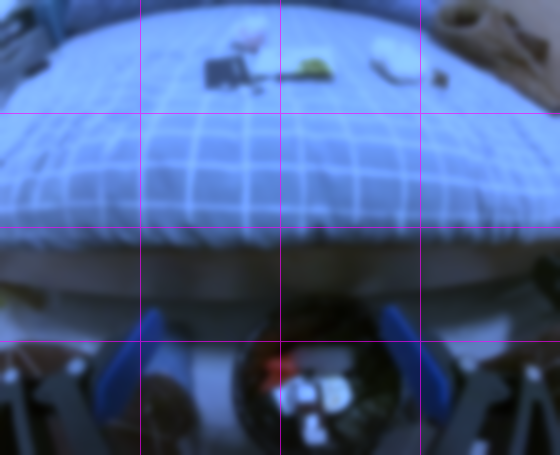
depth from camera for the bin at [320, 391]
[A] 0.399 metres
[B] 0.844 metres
A
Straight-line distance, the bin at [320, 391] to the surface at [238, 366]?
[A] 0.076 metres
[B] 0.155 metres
B
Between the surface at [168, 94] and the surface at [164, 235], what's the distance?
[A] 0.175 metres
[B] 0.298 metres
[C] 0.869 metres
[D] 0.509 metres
A
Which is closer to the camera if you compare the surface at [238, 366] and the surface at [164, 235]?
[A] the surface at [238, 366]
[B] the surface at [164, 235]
B
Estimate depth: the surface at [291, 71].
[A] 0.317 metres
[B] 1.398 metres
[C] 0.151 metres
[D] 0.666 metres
A
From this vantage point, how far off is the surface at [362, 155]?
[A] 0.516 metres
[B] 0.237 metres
B
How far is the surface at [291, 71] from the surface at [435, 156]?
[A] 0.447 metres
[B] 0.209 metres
B
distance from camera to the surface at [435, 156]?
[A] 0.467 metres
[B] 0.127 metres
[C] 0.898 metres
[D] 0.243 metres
D
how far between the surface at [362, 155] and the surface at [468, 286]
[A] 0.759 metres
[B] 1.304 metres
A
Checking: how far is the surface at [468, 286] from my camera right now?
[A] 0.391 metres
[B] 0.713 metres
B
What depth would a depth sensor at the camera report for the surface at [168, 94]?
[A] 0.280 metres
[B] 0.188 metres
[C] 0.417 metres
A
